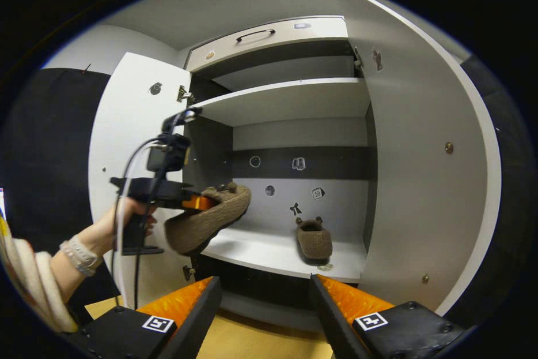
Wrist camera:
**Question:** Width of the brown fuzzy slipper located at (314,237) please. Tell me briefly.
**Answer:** Somewhere near 3 inches.

